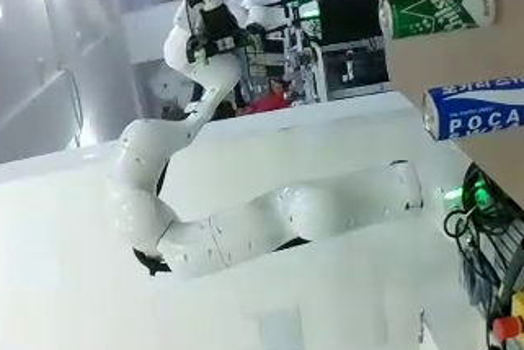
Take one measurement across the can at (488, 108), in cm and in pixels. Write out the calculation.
Actual size ≈ 4.9 cm
Endpoints: (485, 81), (492, 132)
Apparent size = √((492 - 485)² + (132 - 81)²) = 51 px
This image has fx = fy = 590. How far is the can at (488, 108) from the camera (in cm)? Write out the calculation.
Distance from the camera = focal length · actual size / apparent size = 590 · 4.9 / 51 = 56.7 cm
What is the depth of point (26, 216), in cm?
202.5
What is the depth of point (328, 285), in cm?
235.5
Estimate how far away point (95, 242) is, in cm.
210.8
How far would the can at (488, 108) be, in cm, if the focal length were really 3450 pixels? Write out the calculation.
Distance from the camera = focal length · actual size / apparent size = 3450 · 4.9 / 51 = 331.5 cm
